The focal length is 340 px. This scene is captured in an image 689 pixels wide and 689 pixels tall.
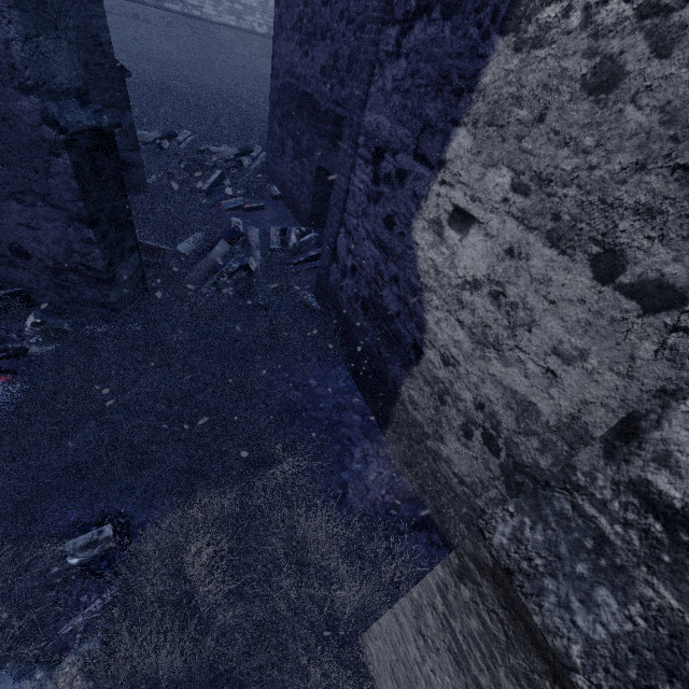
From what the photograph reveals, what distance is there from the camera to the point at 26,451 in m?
2.71

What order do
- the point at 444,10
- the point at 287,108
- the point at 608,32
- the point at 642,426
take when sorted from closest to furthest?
the point at 642,426
the point at 608,32
the point at 444,10
the point at 287,108

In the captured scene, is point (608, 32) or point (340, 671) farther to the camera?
point (340, 671)

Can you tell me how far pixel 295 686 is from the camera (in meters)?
2.04

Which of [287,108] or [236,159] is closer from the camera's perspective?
[287,108]

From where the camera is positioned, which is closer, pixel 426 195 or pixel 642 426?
pixel 642 426

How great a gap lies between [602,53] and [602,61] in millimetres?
38

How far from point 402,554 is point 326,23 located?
288 inches

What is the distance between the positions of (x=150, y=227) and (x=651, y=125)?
6.16 meters

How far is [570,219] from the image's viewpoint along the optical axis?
183 centimetres

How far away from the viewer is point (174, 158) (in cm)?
864

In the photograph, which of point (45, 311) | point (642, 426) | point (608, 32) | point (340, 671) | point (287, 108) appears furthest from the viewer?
point (287, 108)

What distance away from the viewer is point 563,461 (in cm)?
200

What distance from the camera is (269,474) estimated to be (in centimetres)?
313

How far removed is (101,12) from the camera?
15.7 feet

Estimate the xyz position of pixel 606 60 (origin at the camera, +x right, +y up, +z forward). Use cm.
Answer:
(122, 132, 161)

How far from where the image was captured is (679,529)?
691mm

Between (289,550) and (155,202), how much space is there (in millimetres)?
6210

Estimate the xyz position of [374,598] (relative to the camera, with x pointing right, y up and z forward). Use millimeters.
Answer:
(204, -1745, 2371)

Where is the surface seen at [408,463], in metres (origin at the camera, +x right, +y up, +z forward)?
(0.65, -1.21, 3.49)

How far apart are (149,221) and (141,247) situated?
112 cm

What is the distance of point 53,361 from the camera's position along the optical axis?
339 cm

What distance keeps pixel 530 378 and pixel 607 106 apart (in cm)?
143
